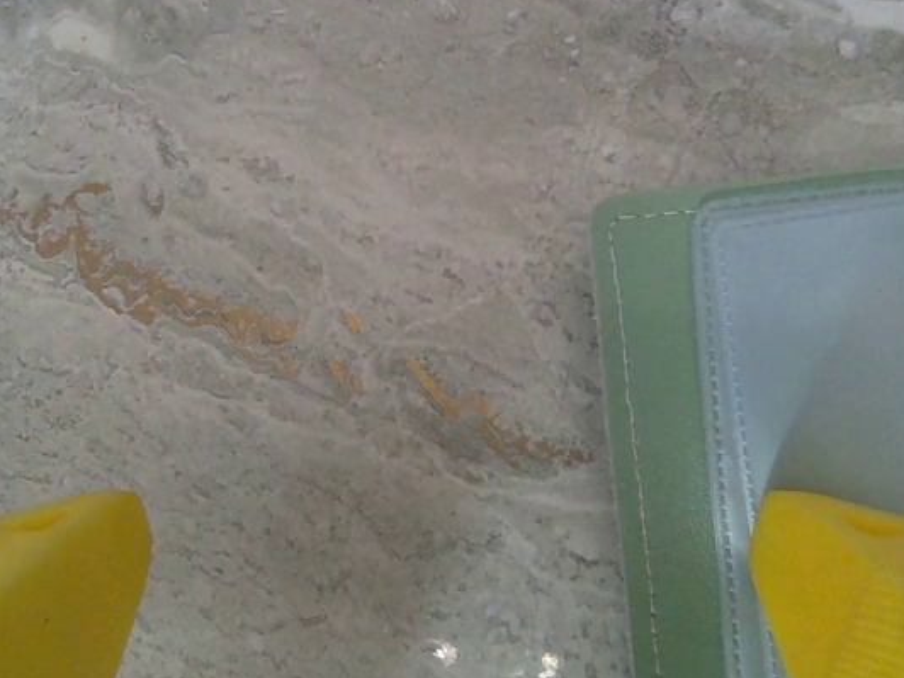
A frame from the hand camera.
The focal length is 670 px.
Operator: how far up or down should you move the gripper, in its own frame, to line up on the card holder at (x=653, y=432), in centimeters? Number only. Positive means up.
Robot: 0.7
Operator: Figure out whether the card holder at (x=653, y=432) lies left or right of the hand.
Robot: right
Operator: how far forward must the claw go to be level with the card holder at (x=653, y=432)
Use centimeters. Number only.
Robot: 1.3
